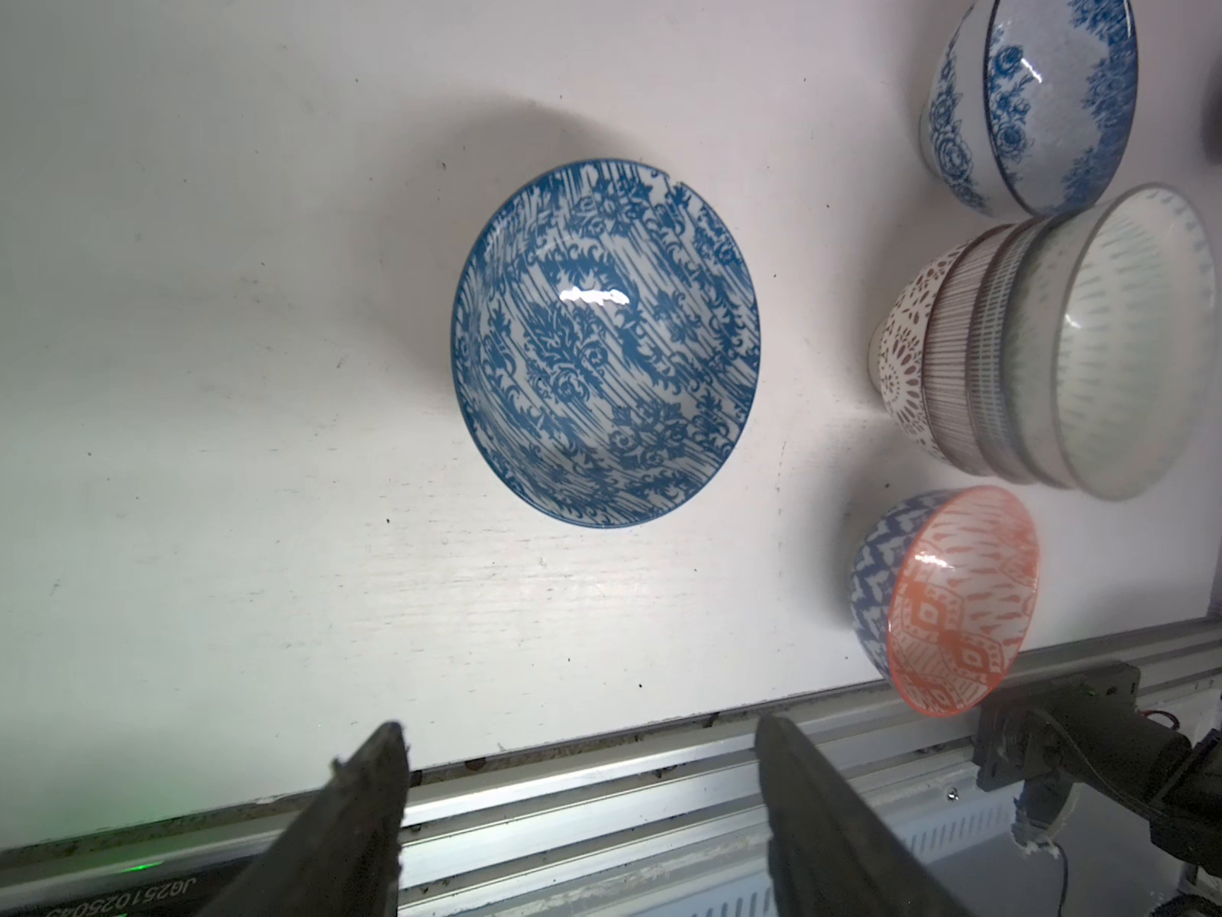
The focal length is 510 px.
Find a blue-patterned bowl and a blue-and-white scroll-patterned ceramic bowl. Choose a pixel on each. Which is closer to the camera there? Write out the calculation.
Blue-patterned bowl: pixel (881, 555), depth ≈ 26.2 cm
Blue-and-white scroll-patterned ceramic bowl: pixel (606, 329), depth ≈ 22.6 cm
Comparison: 22.6 < 26.2
Closer to the camera: blue-and-white scroll-patterned ceramic bowl
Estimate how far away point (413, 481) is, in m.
0.21
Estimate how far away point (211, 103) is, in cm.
17.4
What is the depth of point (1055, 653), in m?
0.41
